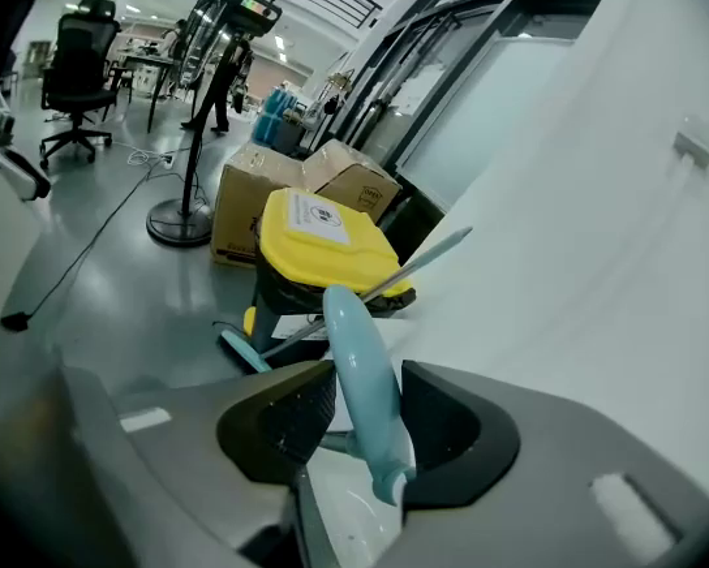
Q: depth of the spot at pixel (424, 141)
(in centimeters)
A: approx. 103.7 cm
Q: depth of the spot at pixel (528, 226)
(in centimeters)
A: approx. 29.9 cm
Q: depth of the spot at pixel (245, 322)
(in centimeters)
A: approx. 70.3 cm
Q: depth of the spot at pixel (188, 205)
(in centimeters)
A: approx. 81.7 cm
